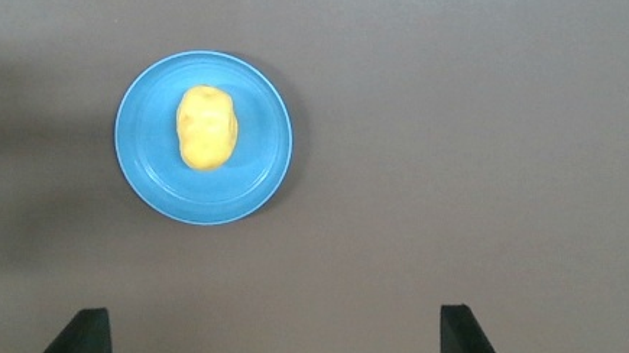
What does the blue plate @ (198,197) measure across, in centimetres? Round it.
20
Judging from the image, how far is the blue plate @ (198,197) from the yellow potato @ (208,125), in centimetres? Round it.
11
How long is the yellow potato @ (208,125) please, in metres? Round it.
0.09
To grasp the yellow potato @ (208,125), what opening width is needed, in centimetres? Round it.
6
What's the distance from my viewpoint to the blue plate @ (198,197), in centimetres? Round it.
65
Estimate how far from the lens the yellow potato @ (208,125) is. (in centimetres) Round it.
59
